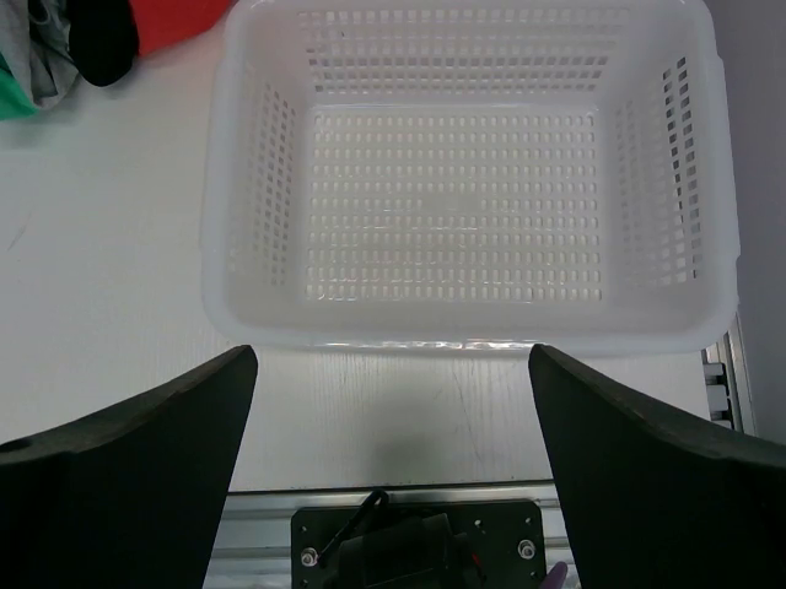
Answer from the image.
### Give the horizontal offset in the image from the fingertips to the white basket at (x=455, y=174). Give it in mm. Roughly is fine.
56 millimeters right.

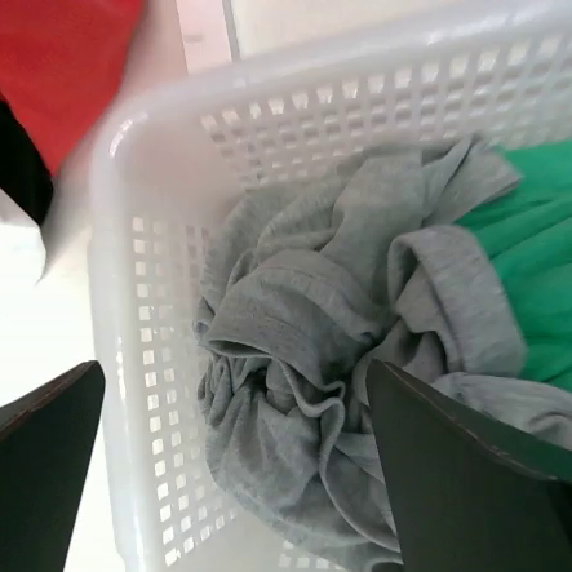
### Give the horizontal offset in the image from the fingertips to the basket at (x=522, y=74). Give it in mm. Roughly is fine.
117 millimeters right.

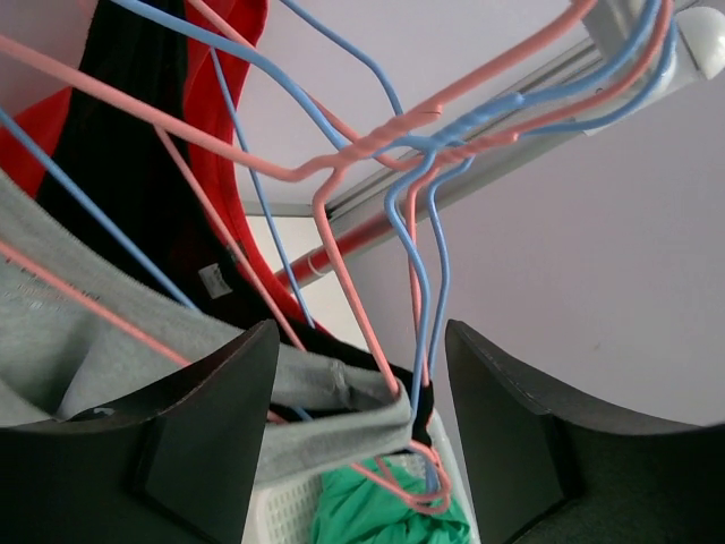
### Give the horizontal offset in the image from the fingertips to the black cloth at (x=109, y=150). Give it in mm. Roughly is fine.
132 millimeters left.

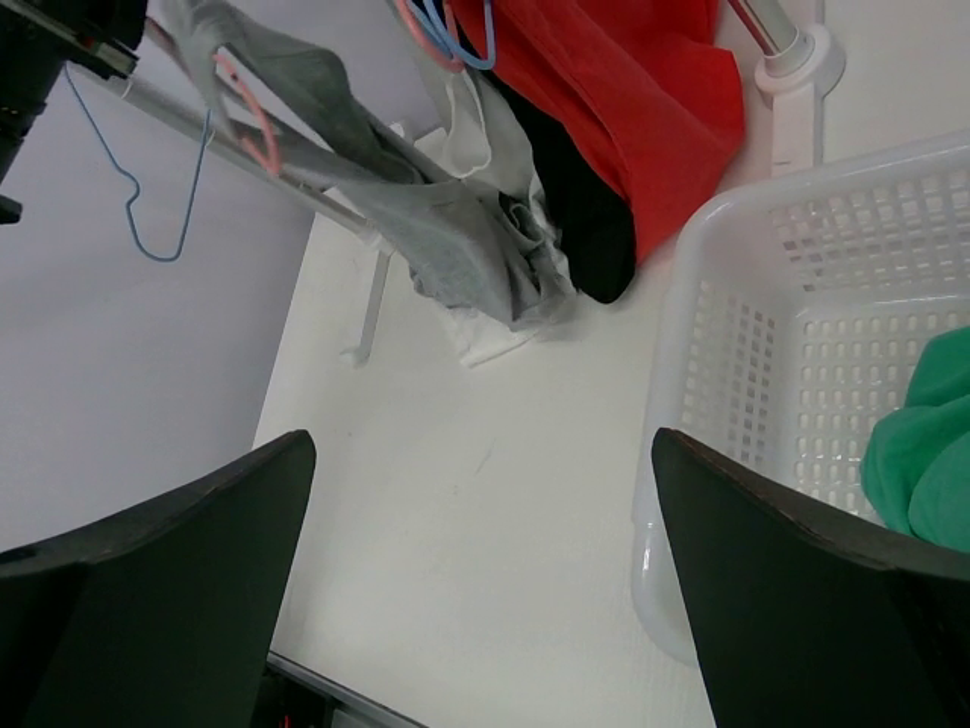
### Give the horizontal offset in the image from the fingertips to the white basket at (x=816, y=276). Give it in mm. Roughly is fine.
213 millimeters right.

